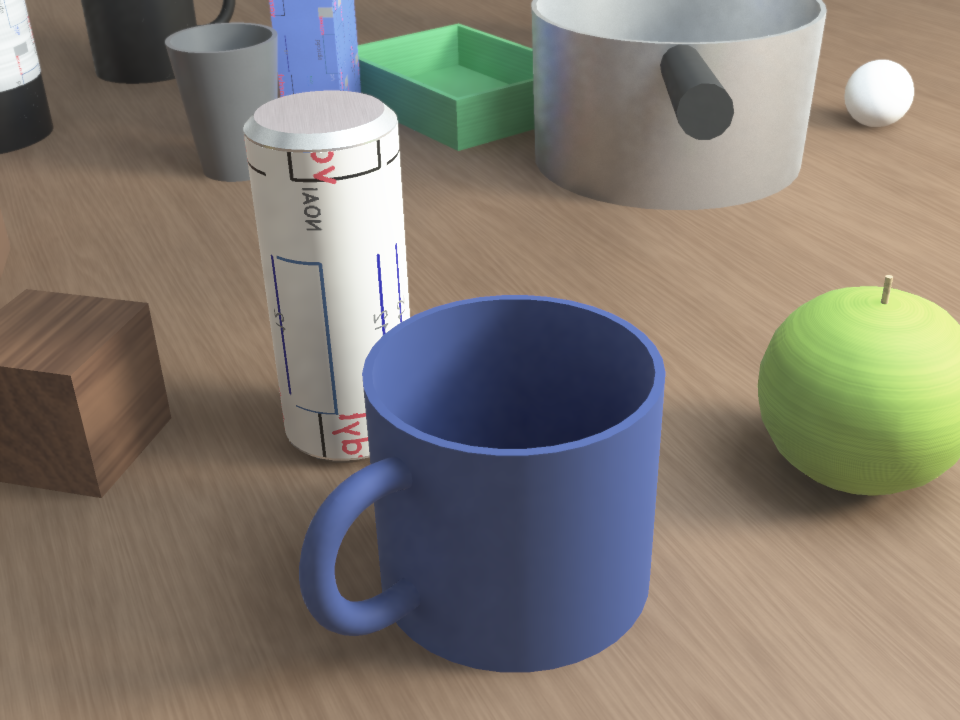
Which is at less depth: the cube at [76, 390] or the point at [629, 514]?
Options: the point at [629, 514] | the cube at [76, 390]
the point at [629, 514]
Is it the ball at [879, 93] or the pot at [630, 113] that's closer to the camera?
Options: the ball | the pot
the pot
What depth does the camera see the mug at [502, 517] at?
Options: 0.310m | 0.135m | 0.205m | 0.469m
0.310m
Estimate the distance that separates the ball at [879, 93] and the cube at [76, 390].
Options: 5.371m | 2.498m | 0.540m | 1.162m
0.540m
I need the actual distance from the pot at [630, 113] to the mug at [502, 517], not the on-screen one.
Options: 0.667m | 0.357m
0.357m
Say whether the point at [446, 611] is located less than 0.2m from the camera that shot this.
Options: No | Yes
No
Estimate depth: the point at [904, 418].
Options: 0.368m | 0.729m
0.368m
